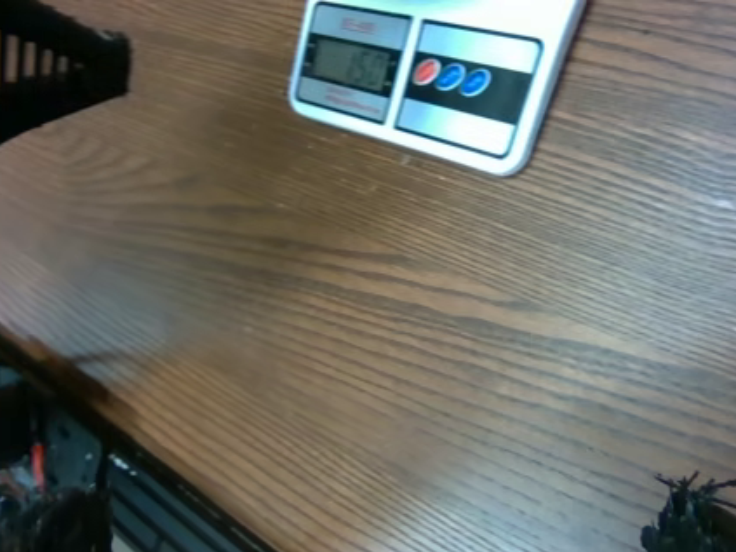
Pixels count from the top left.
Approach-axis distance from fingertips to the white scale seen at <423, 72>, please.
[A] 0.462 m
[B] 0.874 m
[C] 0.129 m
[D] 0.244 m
[D] 0.244 m
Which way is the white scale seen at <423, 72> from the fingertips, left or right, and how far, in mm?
Right 17 mm.
